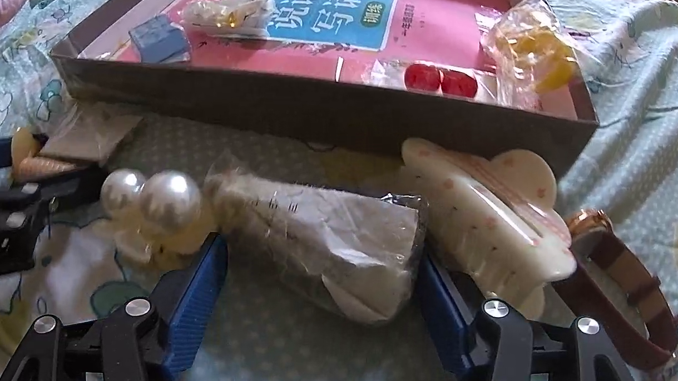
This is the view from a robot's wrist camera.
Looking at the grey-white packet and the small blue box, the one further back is the small blue box.
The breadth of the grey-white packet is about 34 millimeters.
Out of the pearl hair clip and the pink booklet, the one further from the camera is the pink booklet.
